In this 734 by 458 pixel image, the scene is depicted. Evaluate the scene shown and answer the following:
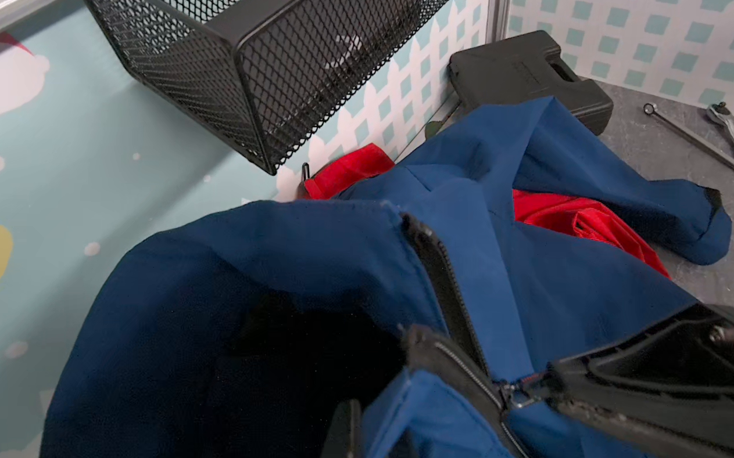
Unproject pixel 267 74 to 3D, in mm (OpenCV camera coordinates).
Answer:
(-47, -69, 181)

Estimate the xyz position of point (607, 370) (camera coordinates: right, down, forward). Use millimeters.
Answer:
(83, 45, 137)

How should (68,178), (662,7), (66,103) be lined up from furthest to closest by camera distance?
(662,7) → (68,178) → (66,103)

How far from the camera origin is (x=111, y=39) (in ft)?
0.81

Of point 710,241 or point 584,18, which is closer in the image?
point 710,241

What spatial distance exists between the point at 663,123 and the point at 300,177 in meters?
0.59

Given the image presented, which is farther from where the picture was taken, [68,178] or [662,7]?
[662,7]

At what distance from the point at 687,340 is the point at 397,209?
12.2 cm

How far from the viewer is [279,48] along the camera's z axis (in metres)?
0.18

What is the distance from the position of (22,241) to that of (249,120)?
0.742 ft

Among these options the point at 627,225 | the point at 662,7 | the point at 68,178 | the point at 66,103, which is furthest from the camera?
the point at 662,7

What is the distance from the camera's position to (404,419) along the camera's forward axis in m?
0.08

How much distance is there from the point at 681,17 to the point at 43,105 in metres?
0.83

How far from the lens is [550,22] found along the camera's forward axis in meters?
0.73

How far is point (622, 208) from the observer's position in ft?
1.49

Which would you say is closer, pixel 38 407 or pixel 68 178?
pixel 68 178

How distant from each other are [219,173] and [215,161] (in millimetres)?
14

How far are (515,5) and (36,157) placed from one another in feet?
2.63

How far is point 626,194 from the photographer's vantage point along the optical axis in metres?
0.45

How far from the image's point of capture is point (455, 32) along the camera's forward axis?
691mm

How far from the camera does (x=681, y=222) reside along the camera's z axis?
18.05 inches

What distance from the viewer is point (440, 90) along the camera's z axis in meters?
0.73

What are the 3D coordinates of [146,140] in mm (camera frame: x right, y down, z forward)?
(-192, -73, 336)
